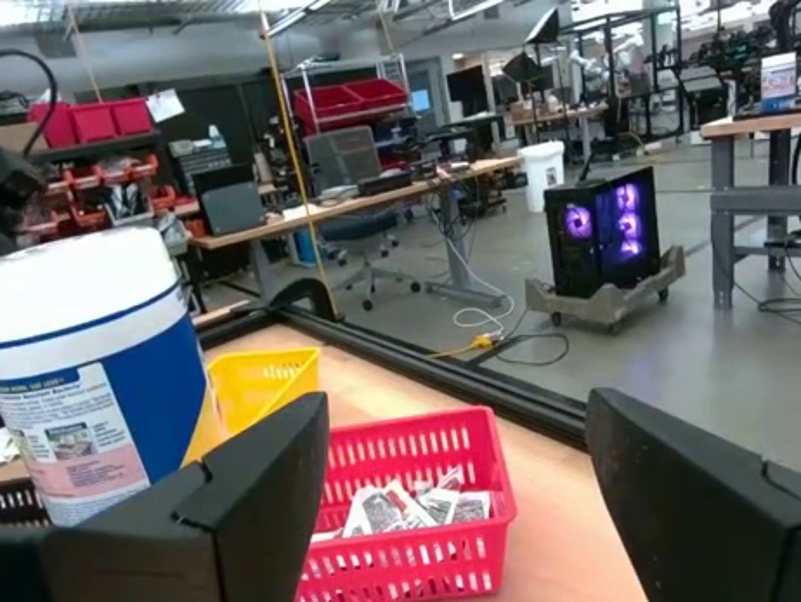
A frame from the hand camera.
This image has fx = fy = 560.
Is the gripper going to be short of the red tray at column 427, row 564 even after moving 30 centimeters in the direction it points?
A: Yes
B: No
B
